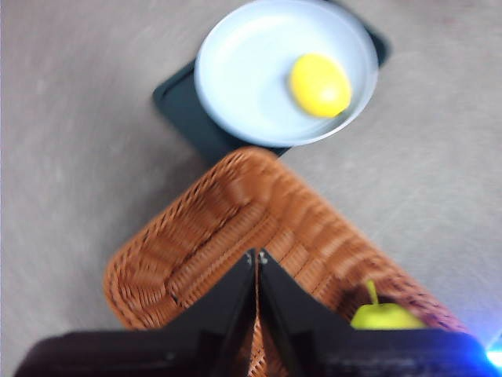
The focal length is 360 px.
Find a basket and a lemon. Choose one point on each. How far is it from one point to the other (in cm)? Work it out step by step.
Basket: pixel (236, 228), depth ~ 37.5 cm
Lemon: pixel (319, 86), depth ~ 37.3 cm
Difference in the image plane ~ 17.3 cm
Depth difference = 37.5 - 37.3 = 0.2 cm
Total distance = sqrt(difference in the image plane**2 + depth difference**2) = sqrt(17.3**2 + 0.2**2) = 17.3 cm
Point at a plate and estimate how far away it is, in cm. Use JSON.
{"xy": [244, 64], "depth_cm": 44.3}
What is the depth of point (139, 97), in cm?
44.1
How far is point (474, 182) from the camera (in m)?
0.390
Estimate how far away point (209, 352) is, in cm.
6.2
